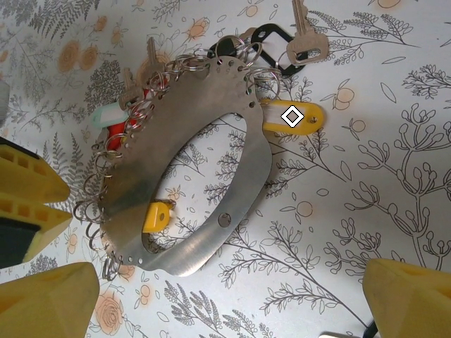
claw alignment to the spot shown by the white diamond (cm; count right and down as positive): (+3.9, -3.0)
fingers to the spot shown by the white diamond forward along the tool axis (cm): 9.4
